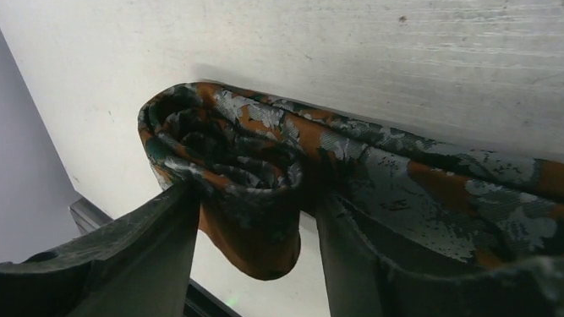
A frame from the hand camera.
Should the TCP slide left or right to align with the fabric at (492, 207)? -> To bring the tool in line with the fabric, nudge it right.
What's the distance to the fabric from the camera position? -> From the viewpoint of this photo, the fabric is 0.092 m away.
